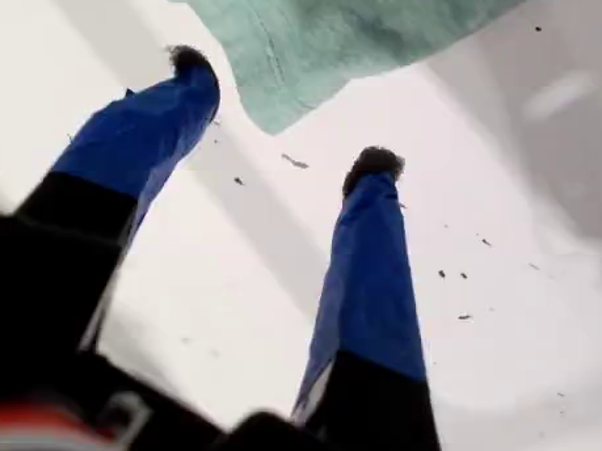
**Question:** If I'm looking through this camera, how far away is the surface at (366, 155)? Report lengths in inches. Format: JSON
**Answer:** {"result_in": 9}

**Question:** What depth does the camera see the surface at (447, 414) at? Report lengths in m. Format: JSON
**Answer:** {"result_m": 0.32}

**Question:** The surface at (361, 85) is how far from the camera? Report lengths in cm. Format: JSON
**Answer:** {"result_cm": 20}

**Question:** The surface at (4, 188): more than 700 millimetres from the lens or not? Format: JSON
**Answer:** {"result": false}

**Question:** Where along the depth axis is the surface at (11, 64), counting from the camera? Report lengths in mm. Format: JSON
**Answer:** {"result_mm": 262}

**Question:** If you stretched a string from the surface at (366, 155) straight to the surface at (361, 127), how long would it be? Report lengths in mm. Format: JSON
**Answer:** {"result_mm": 11}

